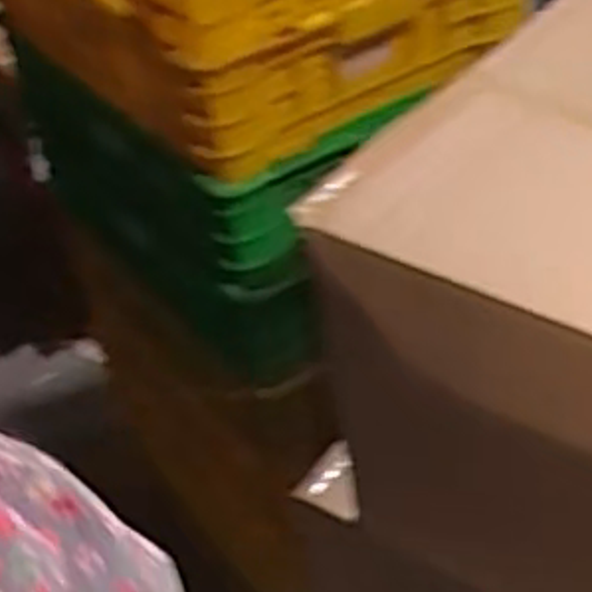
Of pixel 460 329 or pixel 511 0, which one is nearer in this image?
pixel 460 329

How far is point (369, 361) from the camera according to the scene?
0.759 meters

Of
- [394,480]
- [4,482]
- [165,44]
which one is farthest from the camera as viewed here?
[165,44]

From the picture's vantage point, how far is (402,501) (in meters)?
0.832

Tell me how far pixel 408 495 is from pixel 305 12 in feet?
1.438

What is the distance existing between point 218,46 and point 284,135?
0.124 metres

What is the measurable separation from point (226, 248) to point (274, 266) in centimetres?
5.0

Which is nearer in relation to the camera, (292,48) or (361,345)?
(361,345)

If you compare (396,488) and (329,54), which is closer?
(396,488)

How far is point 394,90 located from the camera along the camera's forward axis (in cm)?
111.6

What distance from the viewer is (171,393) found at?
160.9cm

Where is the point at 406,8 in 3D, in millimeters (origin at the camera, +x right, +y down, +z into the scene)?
(106, -273, 1055)

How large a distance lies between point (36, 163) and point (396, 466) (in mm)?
1014

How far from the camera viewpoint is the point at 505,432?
659 mm

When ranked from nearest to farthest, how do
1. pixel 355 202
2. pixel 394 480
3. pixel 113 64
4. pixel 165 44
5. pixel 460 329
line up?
pixel 460 329 < pixel 355 202 < pixel 394 480 < pixel 165 44 < pixel 113 64

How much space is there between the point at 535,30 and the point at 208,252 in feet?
1.284

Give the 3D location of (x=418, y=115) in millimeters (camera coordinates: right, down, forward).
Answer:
(87, -127, 779)

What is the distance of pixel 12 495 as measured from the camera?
0.362 meters

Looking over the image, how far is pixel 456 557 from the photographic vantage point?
82.7 cm

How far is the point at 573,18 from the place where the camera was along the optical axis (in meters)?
0.899

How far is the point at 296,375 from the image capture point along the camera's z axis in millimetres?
1162

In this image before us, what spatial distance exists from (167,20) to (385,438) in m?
0.407

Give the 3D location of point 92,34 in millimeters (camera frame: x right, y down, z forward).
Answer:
(-205, -263, 1134)
